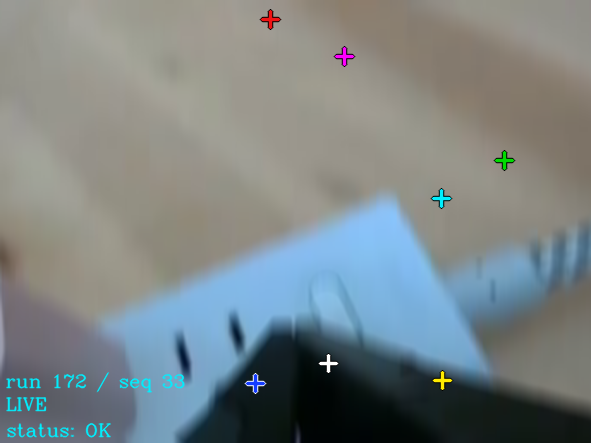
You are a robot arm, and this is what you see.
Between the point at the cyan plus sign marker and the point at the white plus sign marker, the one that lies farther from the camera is the point at the cyan plus sign marker.
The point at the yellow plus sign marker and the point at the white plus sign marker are 0.017 meters apart.
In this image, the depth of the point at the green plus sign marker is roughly 0.161 meters.
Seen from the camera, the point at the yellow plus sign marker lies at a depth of 0.074 meters.
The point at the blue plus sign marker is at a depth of 0.076 meters.
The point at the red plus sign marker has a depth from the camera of 0.204 meters.
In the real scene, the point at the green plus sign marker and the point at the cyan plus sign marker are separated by 0.020 meters, point to point.
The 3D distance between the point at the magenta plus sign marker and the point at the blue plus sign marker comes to 0.139 meters.
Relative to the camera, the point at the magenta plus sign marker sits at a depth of 0.190 meters.
